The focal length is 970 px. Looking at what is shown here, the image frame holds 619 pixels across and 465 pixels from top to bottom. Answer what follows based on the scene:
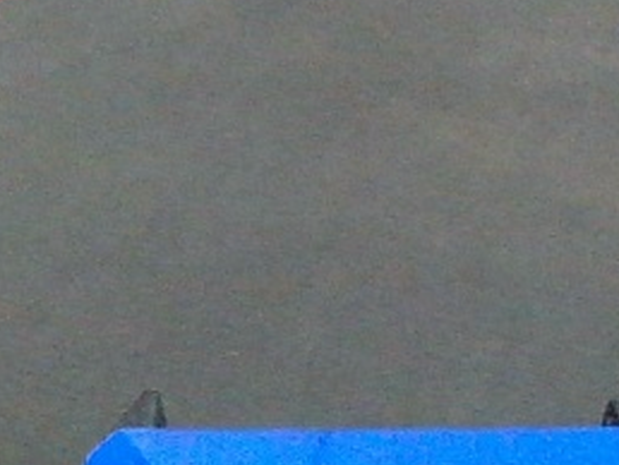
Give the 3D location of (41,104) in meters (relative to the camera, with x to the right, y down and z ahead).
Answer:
(-0.152, -0.073, 0.549)

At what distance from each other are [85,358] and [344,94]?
9.03 inches

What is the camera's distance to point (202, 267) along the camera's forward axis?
424 mm

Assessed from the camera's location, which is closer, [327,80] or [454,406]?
[454,406]

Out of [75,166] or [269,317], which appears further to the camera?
[75,166]

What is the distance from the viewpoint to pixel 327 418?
0.350 meters

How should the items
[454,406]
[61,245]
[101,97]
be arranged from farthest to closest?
[101,97] → [61,245] → [454,406]

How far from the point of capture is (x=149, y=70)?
1.883 feet

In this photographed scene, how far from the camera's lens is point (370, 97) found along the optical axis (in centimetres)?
53.6

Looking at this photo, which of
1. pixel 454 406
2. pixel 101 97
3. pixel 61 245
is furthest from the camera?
pixel 101 97

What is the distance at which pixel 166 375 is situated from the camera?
1.218 feet

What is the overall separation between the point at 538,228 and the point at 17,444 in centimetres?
23.6

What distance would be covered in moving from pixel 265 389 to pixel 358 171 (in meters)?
0.151

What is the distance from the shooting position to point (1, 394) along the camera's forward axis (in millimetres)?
370

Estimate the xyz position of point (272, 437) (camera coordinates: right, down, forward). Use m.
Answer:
(-0.003, 0.015, 0.070)

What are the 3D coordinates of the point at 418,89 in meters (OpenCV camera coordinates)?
(0.060, -0.079, 0.538)

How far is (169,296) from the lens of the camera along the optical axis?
408mm

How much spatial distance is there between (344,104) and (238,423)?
0.231 metres

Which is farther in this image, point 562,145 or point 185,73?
point 185,73

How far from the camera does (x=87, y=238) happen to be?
0.445 m

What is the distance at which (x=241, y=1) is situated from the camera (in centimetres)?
64.8

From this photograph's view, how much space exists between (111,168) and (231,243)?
0.303 ft

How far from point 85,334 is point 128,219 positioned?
0.259 feet
